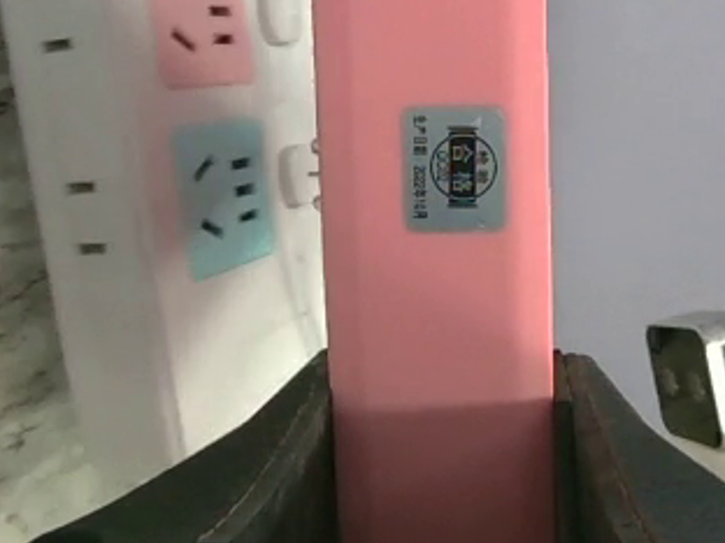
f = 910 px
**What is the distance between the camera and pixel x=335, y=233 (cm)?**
About 11.9 centimetres.

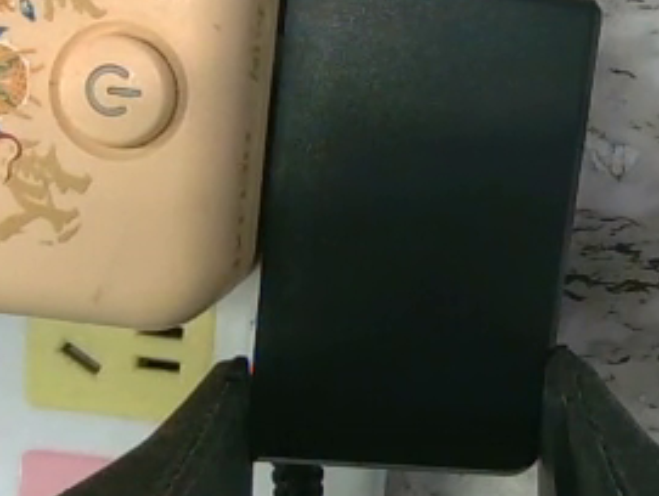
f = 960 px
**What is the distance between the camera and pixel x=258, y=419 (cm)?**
About 13.6 centimetres.

